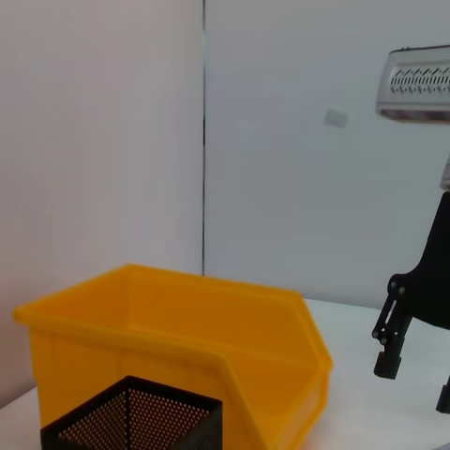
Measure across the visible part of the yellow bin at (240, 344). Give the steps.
True span ≈ 23.9 cm
Opposite edges: (30, 338), (328, 376)
Apparent span = sqrt((328 - 30)^2 + (376 - 338)^2) = 300 px
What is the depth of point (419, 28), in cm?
73.2
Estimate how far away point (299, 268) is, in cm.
84.5
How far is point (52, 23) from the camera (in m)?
0.543
